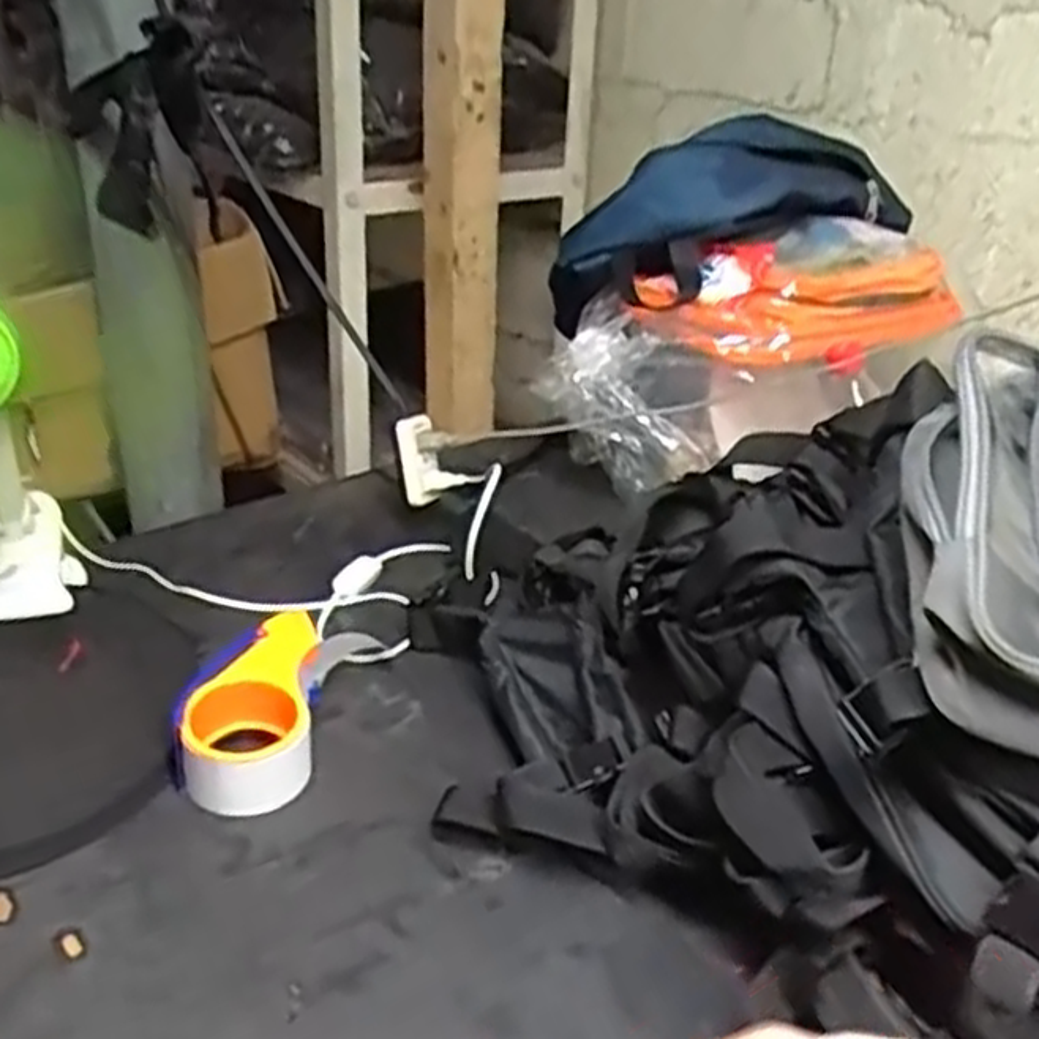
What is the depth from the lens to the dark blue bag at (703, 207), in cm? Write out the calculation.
Edges: (548, 282), (884, 175)
True span across the view ≈ 34.6 cm
Apparent span = √((884 - 548)² + (282 - 175)²) = 353 px
Focal length ≈ 1090 px
Depth = focal length × true span / apparent span = 1090 × 34.6 / 353 = 106.8 cm
